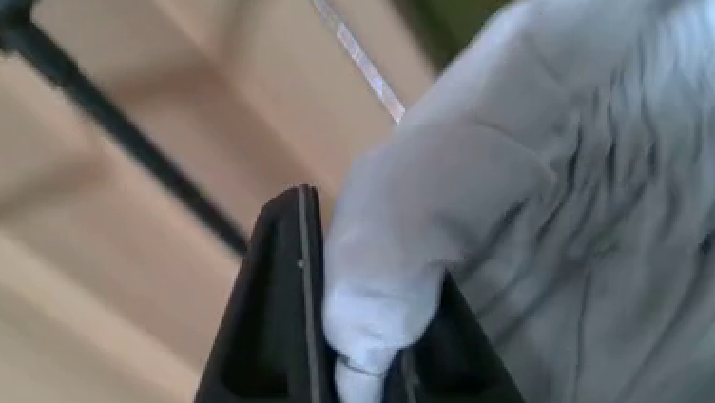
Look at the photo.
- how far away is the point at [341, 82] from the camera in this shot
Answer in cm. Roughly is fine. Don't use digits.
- Fifty-six centimetres.
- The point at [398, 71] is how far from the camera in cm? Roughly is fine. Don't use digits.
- Sixty-one centimetres.
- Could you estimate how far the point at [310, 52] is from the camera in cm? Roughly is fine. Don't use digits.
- Fifty-four centimetres.
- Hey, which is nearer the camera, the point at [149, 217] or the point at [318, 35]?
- The point at [318, 35].
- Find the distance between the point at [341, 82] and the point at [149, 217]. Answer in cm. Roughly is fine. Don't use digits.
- Twenty-four centimetres.
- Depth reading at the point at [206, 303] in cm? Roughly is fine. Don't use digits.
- Seventy centimetres.
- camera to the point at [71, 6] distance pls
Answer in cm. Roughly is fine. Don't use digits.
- Fifty-one centimetres.
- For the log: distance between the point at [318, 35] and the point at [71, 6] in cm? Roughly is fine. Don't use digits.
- Twenty-one centimetres.
